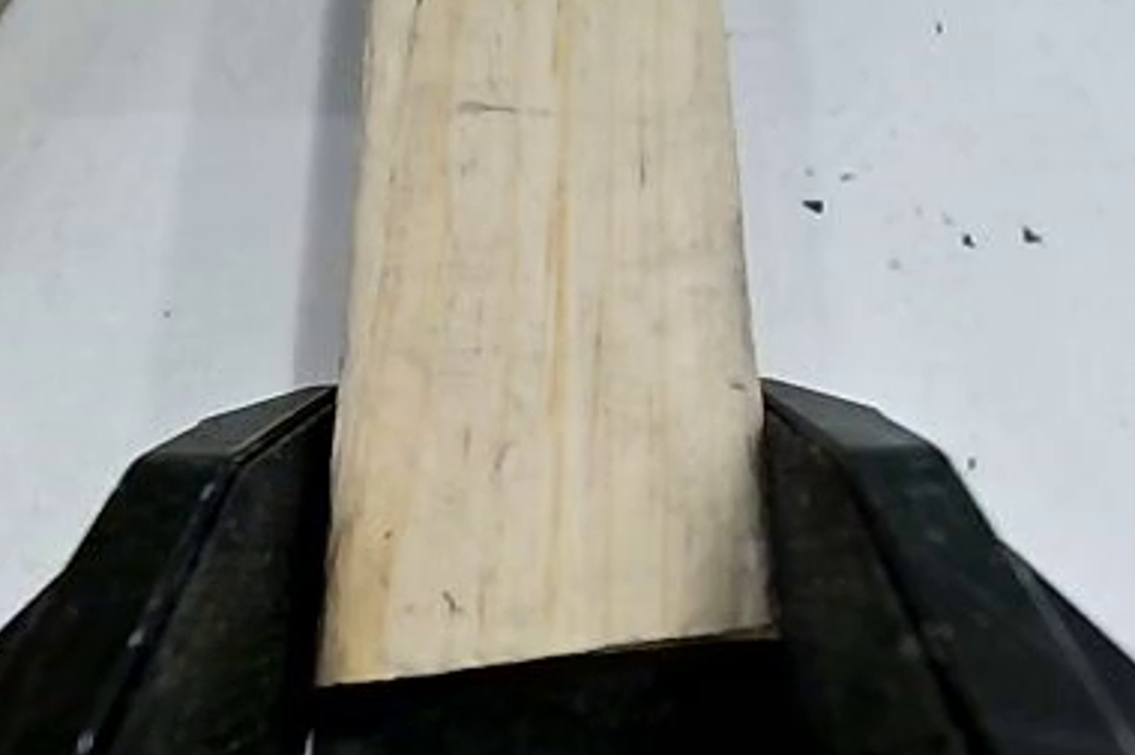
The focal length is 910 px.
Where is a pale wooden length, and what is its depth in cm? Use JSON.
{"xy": [552, 408], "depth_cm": 8.5}
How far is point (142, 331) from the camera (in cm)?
11.5
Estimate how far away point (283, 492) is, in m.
0.08
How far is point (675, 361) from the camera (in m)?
0.09
